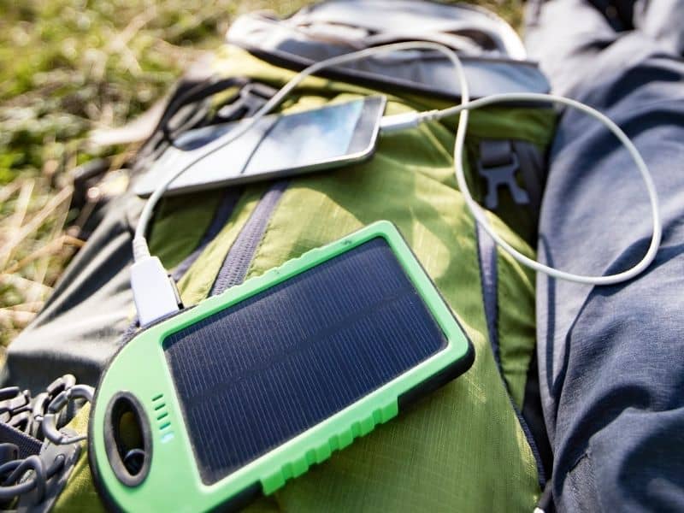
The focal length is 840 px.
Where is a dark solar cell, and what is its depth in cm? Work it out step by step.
Pixel: (297, 356)
Endpoints: (187, 420), (413, 286)
Apparent size = sqrt((413 - 187)^2 + (420 - 286)^2) = 263 px
Real size: about 9.6 cm
Depth = focal length * real size / apparent size = 840 * 9.6 / 263 = 30.7 cm
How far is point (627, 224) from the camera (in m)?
0.357
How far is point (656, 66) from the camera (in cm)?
41.2
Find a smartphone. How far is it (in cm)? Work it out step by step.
Pixel: (269, 147)
Endpoints: (134, 185), (379, 123)
Apparent size = sqrt((379 - 134)^2 + (185 - 123)^2) = 253 px
Real size: about 11.7 cm
Depth = focal length * real size / apparent size = 840 * 11.7 / 253 = 38.8 cm
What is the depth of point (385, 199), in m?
0.374
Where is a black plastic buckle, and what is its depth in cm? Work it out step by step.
Pixel: (500, 172)
Endpoints: (490, 141), (517, 203)
Apparent size = sqrt((517 - 490)^2 + (203 - 141)^2) = 68 px
Real size: about 3.4 cm
Depth = focal length * real size / apparent size = 840 * 3.4 / 68 = 42.0 cm
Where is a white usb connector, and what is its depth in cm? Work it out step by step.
Pixel: (153, 290)
Endpoints: (144, 256), (159, 318)
Apparent size = sqrt((159 - 144)^2 + (318 - 256)^2) = 64 px
Real size: about 2.5 cm
Depth = focal length * real size / apparent size = 840 * 2.5 / 64 = 32.8 cm
